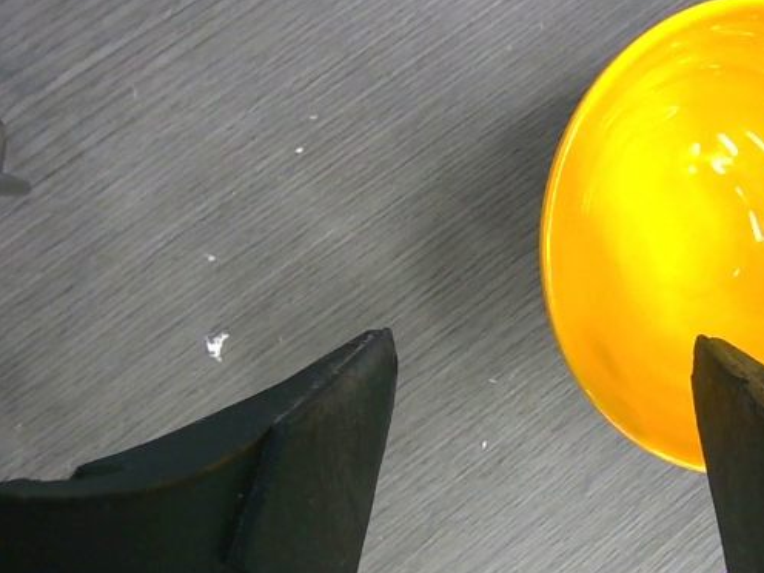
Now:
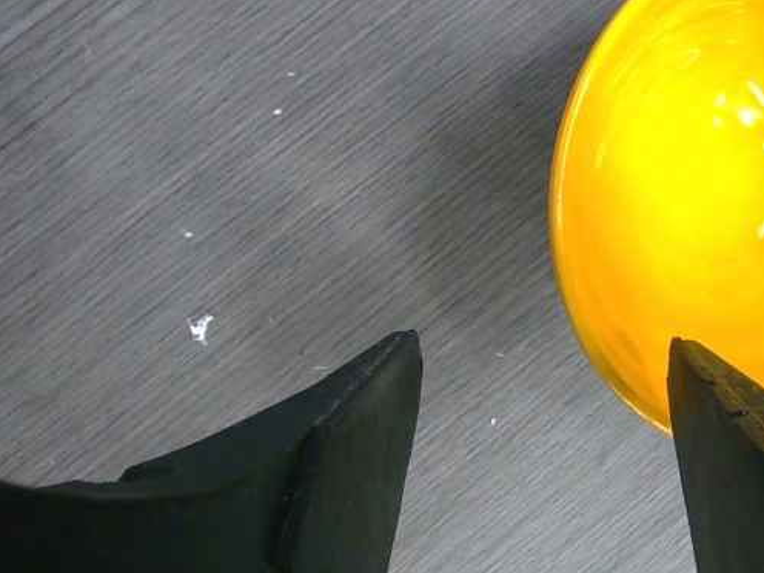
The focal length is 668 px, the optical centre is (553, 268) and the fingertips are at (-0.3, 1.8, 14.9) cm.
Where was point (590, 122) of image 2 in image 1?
[578, 164]
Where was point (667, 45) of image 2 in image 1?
[650, 101]
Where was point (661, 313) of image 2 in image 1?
[643, 341]
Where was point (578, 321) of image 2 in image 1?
[565, 346]
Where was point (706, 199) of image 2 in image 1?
[684, 239]
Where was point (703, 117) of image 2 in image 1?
[680, 165]
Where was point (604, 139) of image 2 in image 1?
[592, 180]
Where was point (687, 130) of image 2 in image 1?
[666, 175]
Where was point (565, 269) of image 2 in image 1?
[553, 296]
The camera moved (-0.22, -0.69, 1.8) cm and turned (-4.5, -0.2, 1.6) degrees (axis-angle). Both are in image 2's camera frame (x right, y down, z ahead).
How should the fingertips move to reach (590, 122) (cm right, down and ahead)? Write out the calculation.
Match in image 1: (578, 164)
Lens distortion: small, but the point shifts too little to triangulate reliably
Estimated depth ≈ 14.7 cm
Right of the camera = (x - centre x) * depth / focal length = (590 - 553) * 14.7 / 668 = 0.8 cm
Down from the camera = (y - centre y) * depth / focal length = (122 - 268) * 14.7 / 668 = -3.2 cm
From the fingertips = (right, down, depth) - fingertips = (0.8, -3.2, 14.7) - (-0.3, 1.8, 14.9) = (1.1, -5.0, -0.2) cm
Is that point where the fingertips would close? no
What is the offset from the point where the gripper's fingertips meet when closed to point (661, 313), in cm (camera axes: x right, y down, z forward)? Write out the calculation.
Match in image 1: (643, 341)
Lens distortion: small
With the camera's turn undone = (643, 341) rotated by (4.5, 0.2, -1.6) degrees = (646, 286)
Disparity in y = 286 - 313 = -27 px
Pixels from centre = 286 - 268 = 18 px
Depth = (focal length * move down - pixels from centre * move ahead) / disparity = (668 * (-0.69) - 18 * 1.8) / (-27) = (-460.92 - 32.4) / (-27) = -493.32 / (-27) = 18.3 cm
Right of the camera = (x - centre x) * depth / focal length = (661 - 553) * 18.3 / 668 = 3.0 cm
Down from the camera = (y - centre y) * depth / focal length = (313 - 268) * 18.3 / 668 = 1.2 cm
From the fingertips = (right, down, depth) - fingertips = (3.0, 1.2, 18.3) - (-0.3, 1.8, 14.9) = (3.3, -0.6, 3.4) cm
Is that point where the fingertips would close? no
